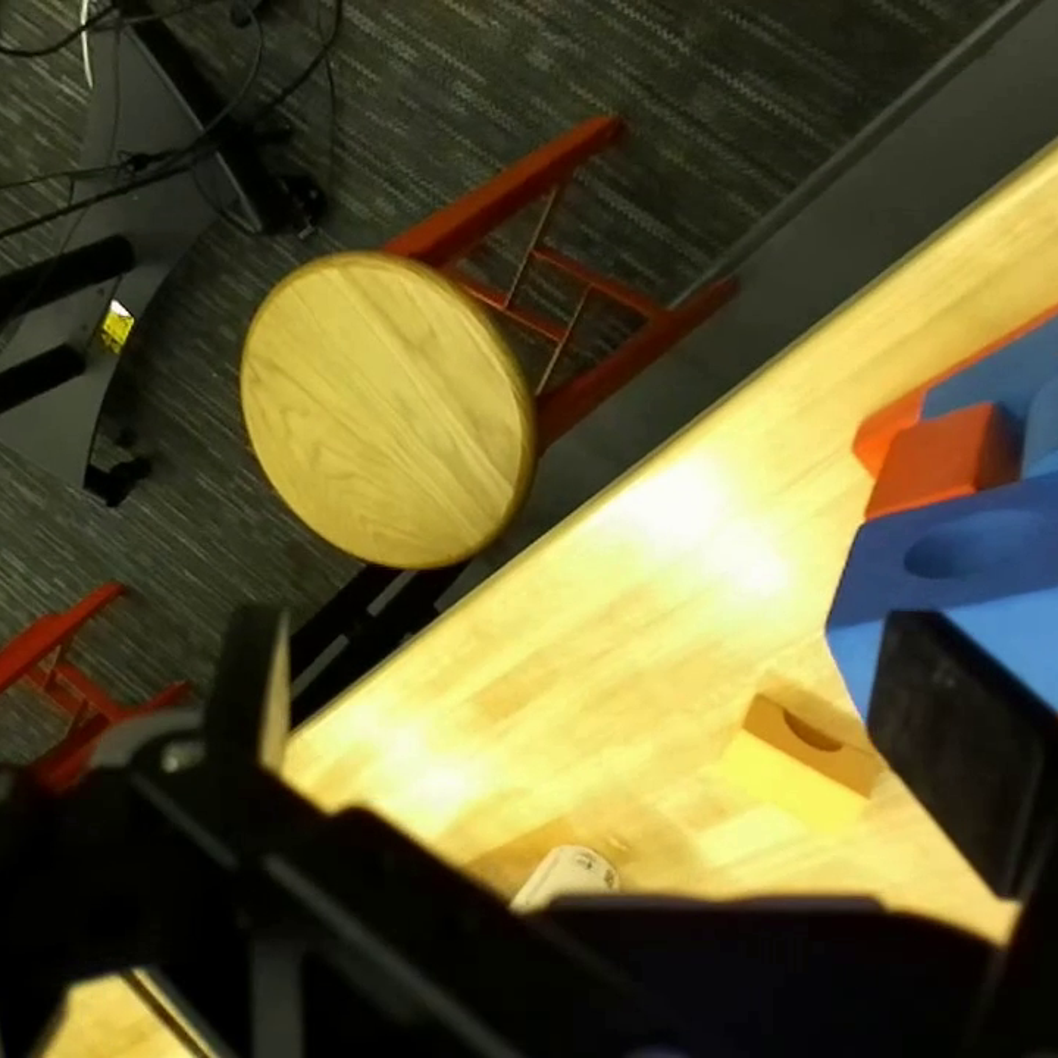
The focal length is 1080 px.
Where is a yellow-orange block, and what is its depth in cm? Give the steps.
Position in the image: (813, 773)
Endpoints: (779, 805), (820, 731)
Apparent size = √((820 - 779)² + (805 - 731)²) = 85 px
Actual size ≈ 5.1 cm
Depth = focal length · actual size / apparent size = 1080 · 5.1 / 85 = 64.8 cm
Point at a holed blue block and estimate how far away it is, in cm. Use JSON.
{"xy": [1021, 556], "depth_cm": 30.0}
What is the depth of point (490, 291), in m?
1.611
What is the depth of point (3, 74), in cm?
197.2
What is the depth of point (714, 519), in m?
0.619
